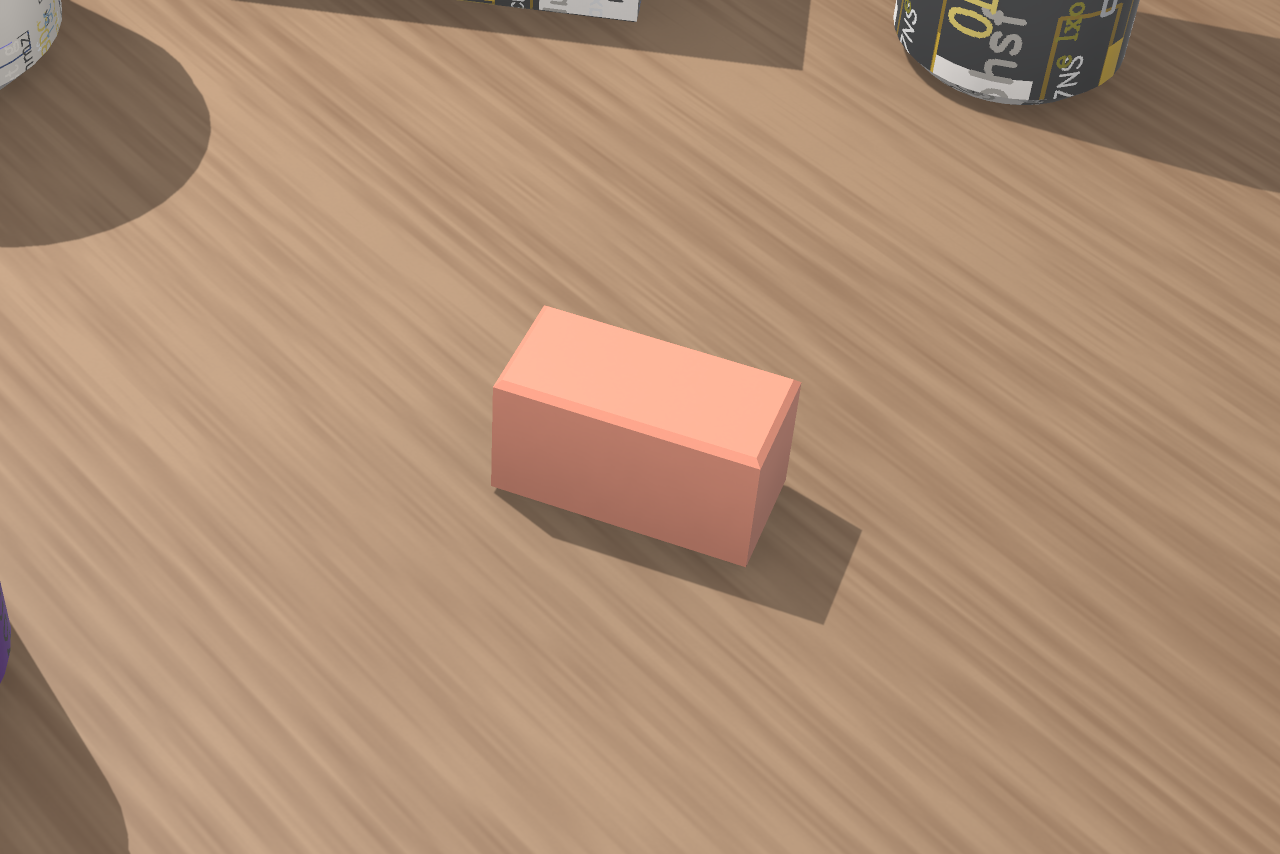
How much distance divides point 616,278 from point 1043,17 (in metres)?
0.13

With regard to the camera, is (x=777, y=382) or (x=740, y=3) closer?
(x=777, y=382)

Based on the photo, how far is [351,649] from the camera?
1.329ft

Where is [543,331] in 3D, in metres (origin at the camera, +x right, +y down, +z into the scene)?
(-0.020, -0.019, 0.426)

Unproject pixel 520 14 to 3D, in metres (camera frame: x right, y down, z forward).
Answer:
(-0.032, -0.110, 0.561)

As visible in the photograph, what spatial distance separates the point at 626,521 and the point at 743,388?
0.04m

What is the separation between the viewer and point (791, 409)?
1.379 ft

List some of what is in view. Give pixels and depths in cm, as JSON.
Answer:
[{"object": "block", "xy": [643, 434], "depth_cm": 41.0}]

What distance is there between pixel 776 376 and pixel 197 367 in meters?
0.13

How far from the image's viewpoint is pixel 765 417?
16.25 inches

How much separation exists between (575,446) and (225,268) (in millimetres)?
111

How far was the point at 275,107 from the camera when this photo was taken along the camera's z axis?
525mm

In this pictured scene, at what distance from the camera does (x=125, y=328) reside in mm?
465

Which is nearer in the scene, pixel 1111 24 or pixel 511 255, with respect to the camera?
pixel 511 255

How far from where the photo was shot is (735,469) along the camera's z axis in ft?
1.33

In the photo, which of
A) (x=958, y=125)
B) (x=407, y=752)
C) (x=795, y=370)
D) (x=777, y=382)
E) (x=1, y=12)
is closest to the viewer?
(x=407, y=752)

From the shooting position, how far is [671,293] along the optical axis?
1.590 feet

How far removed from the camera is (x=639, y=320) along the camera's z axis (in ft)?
1.57
